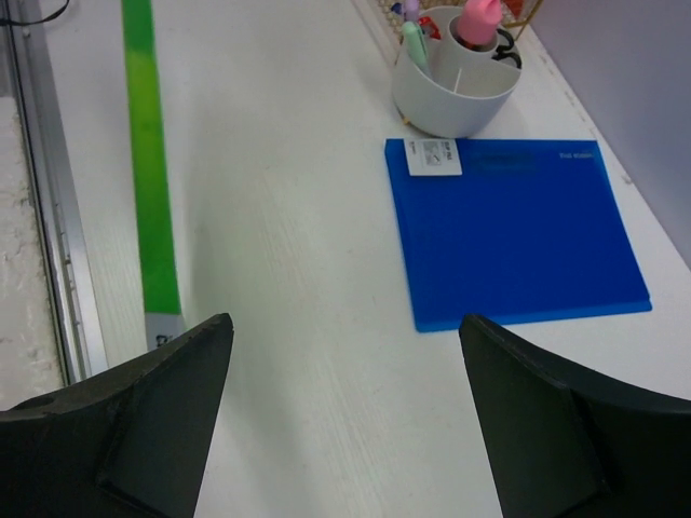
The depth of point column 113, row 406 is 3.0 inches.
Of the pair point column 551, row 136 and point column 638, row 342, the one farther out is point column 551, row 136.
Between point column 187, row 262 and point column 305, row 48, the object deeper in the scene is point column 305, row 48.
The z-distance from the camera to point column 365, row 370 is 17.3 inches.
